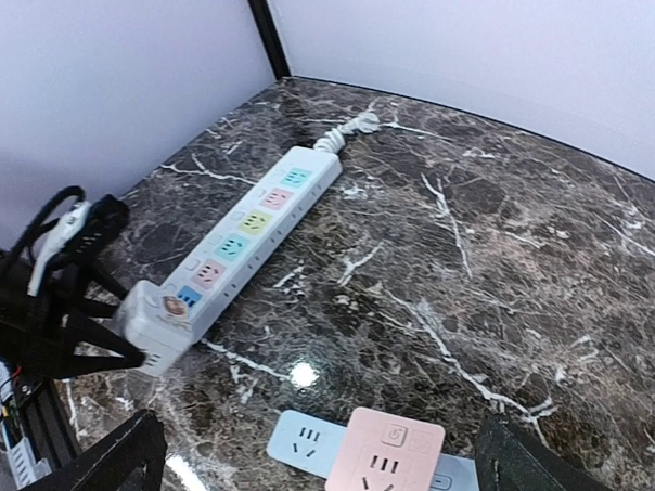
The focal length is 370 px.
1. Would you say the spot at pixel x=220, y=308 lies more than 200 millimeters from where the camera is?
a. No
b. Yes
b
2. What distance separates the spot at pixel x=31, y=318 from the camera?
a. 296 millimeters
b. 433 millimeters
c. 139 millimeters
d. 203 millimeters
d
3. depth check: the pale blue strip near x=298, y=437 beyond the pink cube near x=386, y=466?
a. No
b. Yes
b
4. What's the distance to the spot at pixel x=496, y=386 from the camera position?
a. 281 millimeters
b. 82 millimeters
c. 520 millimeters
d. 151 millimeters
a
5. Which is nearer in depth, the spot at pixel x=207, y=401 or the spot at pixel x=112, y=37?
a. the spot at pixel x=207, y=401
b. the spot at pixel x=112, y=37
a
6. Which one is closer to the lens, the spot at pixel x=282, y=476 or the spot at pixel x=594, y=181, in this image?
a. the spot at pixel x=594, y=181
b. the spot at pixel x=282, y=476
b
7. How far are the pink cube near x=386, y=466 and the pale blue strip near x=298, y=437 from each other?
a. 99 millimeters
b. 49 millimeters
a
